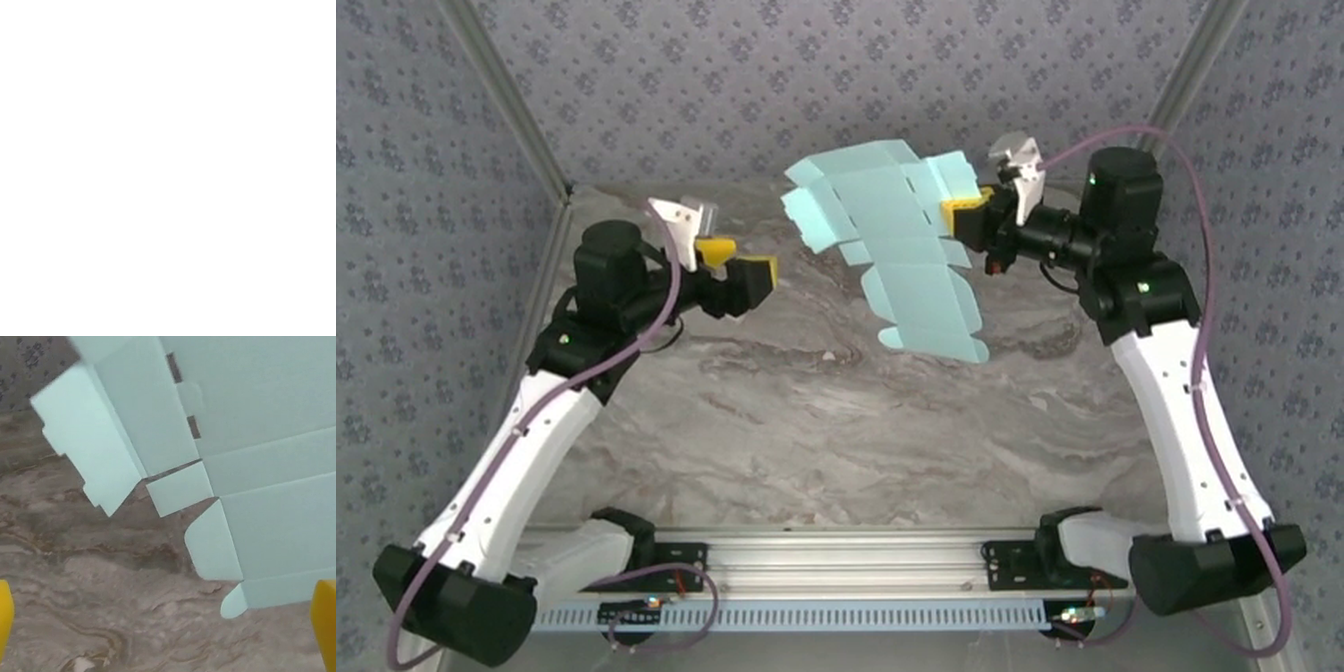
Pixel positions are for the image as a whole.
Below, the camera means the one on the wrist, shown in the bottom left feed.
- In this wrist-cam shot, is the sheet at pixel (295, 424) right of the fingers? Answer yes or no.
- yes
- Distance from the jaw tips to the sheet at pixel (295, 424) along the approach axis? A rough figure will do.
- 150 mm
